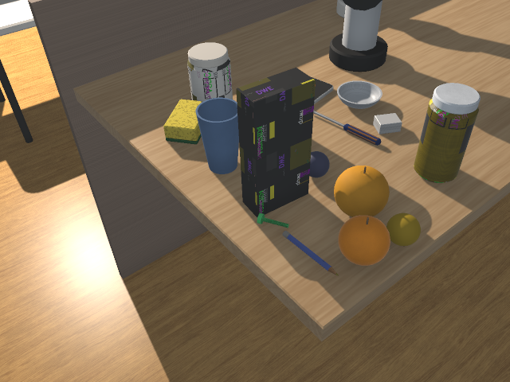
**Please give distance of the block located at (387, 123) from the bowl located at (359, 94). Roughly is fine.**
12 centimeters or so.

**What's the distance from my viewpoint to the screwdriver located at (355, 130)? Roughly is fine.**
Estimated at 82 centimeters.

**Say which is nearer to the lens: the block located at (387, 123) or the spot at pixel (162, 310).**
That would be the block located at (387, 123).

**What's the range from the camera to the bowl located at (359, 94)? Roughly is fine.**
Maybe 91 centimeters.

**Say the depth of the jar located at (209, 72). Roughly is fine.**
About 83 centimeters from the camera.

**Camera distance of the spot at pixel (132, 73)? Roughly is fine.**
Roughly 100 centimeters from the viewpoint.

